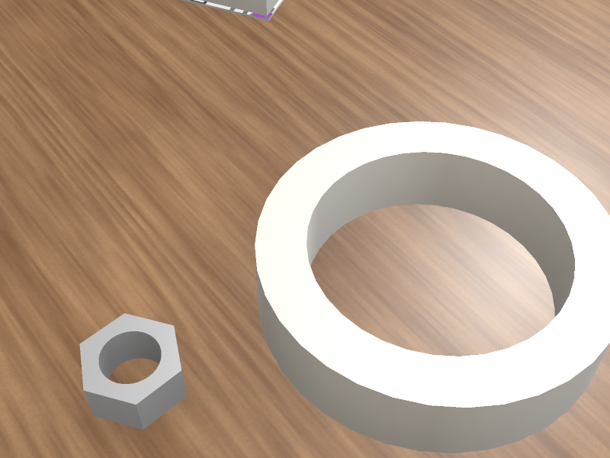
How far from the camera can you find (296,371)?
0.223m

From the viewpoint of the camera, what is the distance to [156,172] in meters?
0.287

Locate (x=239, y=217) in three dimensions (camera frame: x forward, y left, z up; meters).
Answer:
(0.273, 0.022, 0.004)

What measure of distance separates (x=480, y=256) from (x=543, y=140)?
6.3cm

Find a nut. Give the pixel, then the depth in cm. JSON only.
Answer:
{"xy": [123, 349], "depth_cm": 23.1}

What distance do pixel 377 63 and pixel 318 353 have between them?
0.157 m

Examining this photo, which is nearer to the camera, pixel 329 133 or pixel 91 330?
pixel 91 330

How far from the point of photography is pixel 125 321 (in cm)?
22.8

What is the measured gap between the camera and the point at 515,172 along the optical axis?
254 millimetres

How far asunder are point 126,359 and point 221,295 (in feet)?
0.114

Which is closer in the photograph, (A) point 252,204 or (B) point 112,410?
(B) point 112,410

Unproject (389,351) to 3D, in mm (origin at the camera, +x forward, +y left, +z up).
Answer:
(210, -22, -31)

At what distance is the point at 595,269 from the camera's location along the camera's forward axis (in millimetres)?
229

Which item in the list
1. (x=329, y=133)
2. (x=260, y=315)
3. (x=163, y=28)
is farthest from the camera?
(x=163, y=28)

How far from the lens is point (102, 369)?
225 millimetres

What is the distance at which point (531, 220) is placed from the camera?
10.11 inches

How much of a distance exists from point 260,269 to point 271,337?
2.0 cm

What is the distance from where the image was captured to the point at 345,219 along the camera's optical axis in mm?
270
